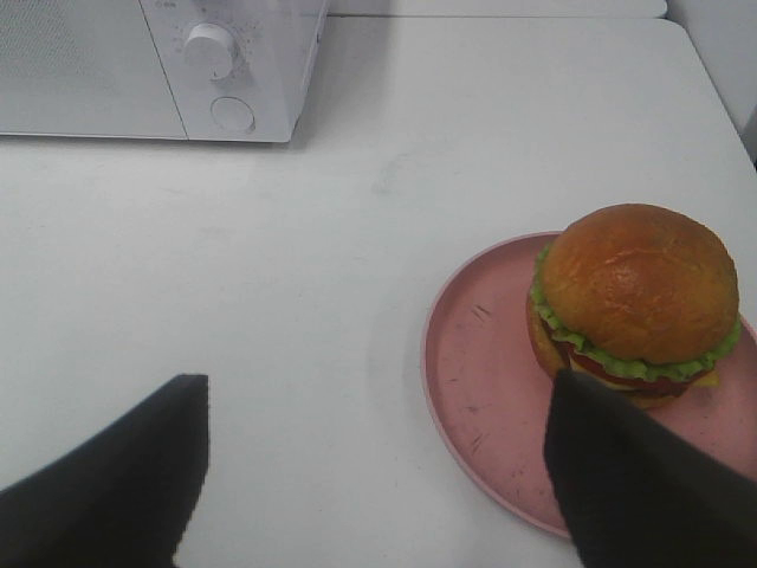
Is the burger at (635, 302) left or right of the fingertips from this viewpoint? Answer: Right.
If you use the burger at (635, 302) as a reference, is the pink plate at (485, 379) on the left or the right in the photo? Answer: Left.
Does 24cm of forward motion overshoot the burger at (635, 302), in terms of where the gripper's fingertips end up? Answer: Yes.
